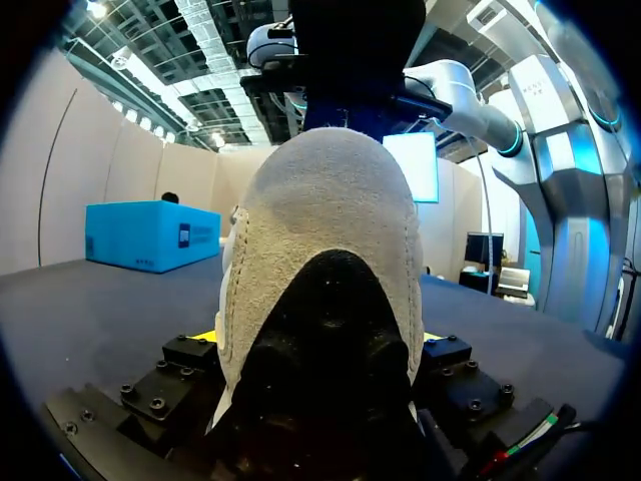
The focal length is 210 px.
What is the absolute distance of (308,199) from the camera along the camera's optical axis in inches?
2.59

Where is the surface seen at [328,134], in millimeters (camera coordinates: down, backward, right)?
(-41, -71, 3)

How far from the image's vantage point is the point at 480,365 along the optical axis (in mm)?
111

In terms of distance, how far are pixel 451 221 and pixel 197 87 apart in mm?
5471

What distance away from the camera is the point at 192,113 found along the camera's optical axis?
4.131 m

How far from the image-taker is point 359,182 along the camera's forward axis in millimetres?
68

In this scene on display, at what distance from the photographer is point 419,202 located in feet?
5.348

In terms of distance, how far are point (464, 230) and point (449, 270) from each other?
55.2 cm

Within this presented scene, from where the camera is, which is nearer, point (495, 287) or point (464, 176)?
point (495, 287)

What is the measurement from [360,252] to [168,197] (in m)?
2.250

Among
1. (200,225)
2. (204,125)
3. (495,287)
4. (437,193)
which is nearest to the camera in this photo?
(200,225)

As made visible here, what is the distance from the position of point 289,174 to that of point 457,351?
9.1 cm

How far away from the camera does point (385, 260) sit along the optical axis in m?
0.064

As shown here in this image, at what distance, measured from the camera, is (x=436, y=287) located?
39.2cm

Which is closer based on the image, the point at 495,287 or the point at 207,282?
the point at 207,282

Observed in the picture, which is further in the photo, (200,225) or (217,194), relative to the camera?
(217,194)

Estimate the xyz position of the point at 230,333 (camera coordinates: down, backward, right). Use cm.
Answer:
(2.8, -6.0, -2.8)

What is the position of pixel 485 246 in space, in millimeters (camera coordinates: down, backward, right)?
(5, -1897, 1926)

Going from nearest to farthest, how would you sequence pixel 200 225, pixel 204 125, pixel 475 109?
1. pixel 475 109
2. pixel 200 225
3. pixel 204 125

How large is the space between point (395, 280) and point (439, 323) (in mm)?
201

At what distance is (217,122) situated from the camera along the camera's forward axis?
480.0 centimetres

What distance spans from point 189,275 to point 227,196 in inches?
96.96

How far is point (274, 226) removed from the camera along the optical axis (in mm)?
64
